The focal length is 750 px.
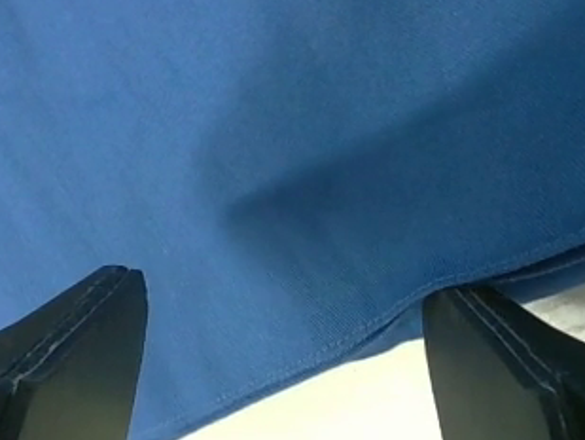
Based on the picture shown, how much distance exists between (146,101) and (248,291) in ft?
0.15

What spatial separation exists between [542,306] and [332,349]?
0.143 feet

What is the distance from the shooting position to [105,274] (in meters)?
0.13

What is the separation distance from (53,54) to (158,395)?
92 mm

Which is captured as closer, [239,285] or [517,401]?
[517,401]

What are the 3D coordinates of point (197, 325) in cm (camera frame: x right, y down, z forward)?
(-2.3, 2.5, 18.0)

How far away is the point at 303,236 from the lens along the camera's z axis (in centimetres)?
14.9

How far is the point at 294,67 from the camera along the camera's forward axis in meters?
0.13

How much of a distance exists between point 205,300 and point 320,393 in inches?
1.78

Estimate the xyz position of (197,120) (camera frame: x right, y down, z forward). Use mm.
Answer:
(-19, -20, 151)

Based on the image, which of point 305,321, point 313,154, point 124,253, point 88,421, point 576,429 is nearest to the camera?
point 576,429

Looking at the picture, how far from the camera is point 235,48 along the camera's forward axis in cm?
13.7

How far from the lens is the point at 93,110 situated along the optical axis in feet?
0.56

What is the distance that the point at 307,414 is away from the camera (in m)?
0.20

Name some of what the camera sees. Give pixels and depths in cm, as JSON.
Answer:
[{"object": "cloth", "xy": [345, 12], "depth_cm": 12.1}]

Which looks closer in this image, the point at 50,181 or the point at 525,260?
the point at 525,260

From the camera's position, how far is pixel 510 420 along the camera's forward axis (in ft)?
0.32

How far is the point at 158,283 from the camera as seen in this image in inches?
7.15
